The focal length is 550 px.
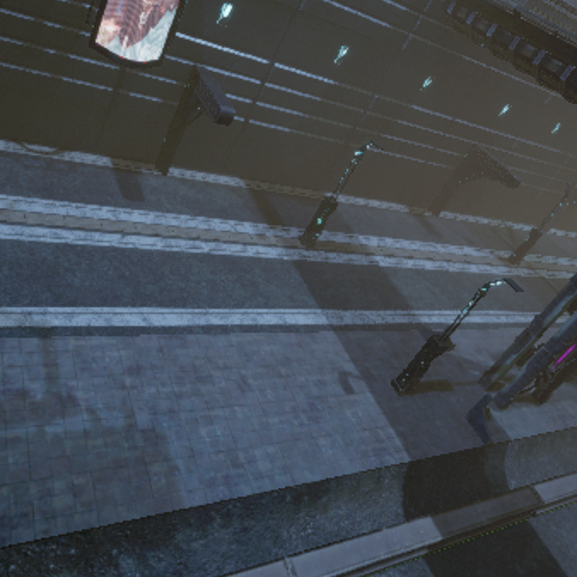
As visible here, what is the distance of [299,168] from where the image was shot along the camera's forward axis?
2724 cm

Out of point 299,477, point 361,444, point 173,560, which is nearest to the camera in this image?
point 173,560

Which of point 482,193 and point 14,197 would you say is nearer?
point 14,197

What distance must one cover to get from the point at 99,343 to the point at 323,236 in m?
12.8

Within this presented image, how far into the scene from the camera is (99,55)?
18.8 m

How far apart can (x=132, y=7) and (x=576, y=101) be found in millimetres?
16468

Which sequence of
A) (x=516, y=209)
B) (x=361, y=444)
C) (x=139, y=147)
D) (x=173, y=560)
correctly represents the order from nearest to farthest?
(x=173, y=560) → (x=361, y=444) → (x=139, y=147) → (x=516, y=209)

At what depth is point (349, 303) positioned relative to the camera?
22.3 m

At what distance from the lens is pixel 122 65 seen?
64.9 feet

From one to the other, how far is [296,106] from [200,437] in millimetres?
15536

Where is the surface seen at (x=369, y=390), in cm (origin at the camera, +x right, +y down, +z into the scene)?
(265, 320, 1901)

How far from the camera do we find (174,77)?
67.8ft

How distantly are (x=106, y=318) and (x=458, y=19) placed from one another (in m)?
19.3

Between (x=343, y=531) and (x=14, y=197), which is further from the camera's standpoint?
(x=14, y=197)

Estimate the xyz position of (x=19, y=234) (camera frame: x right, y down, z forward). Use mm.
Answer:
(-8417, -1737, 16712)

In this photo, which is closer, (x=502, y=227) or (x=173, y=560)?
(x=173, y=560)

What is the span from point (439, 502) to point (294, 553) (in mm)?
6095

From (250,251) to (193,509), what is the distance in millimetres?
10592

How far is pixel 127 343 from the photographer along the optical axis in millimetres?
15665

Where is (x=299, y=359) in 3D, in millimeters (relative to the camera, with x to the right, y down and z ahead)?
(331, 2173, 18521)

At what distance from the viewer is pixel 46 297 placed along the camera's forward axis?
50.8 ft

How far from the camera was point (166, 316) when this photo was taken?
56.1 feet

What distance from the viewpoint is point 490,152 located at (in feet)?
106
